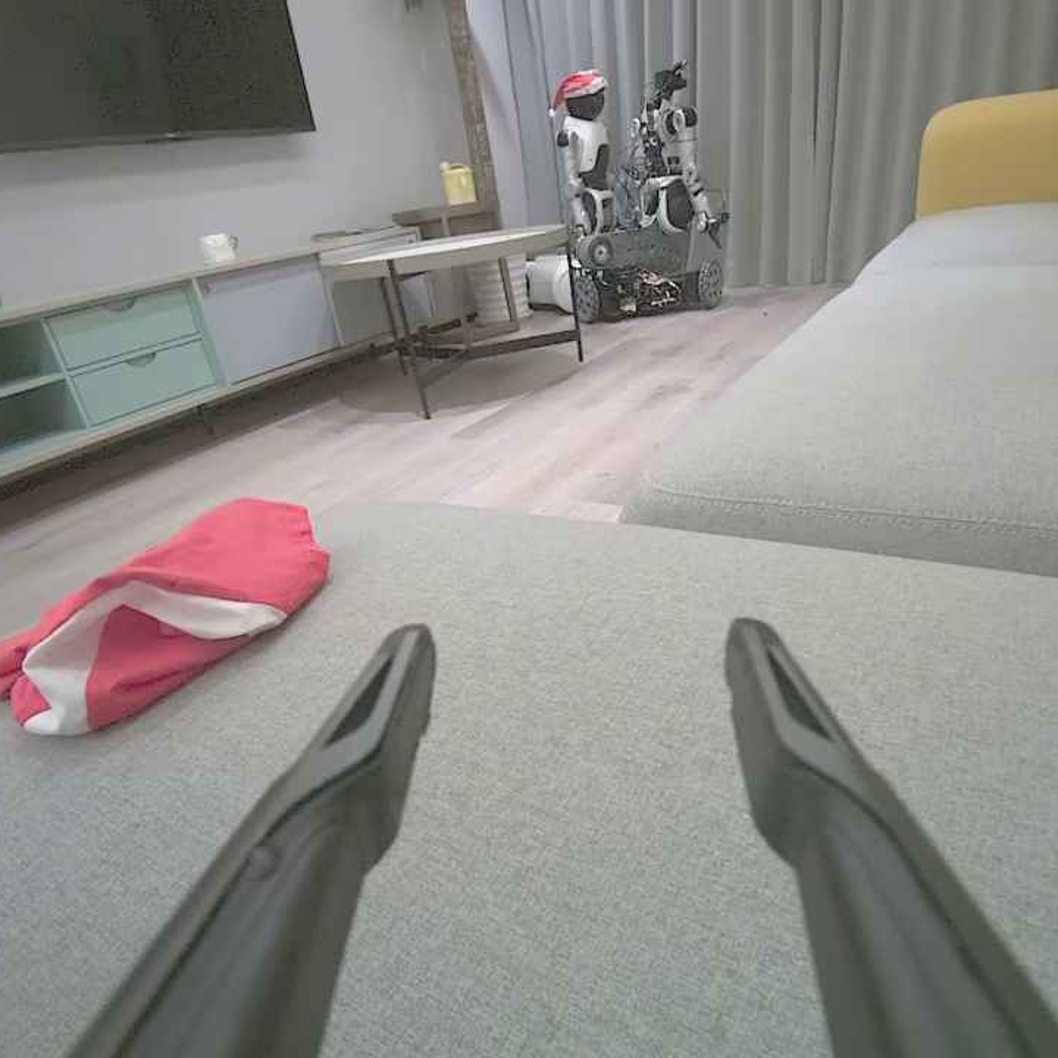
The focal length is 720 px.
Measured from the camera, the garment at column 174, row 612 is sixteen inches away.
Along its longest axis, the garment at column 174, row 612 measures eight inches.
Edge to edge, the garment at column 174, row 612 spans three inches.
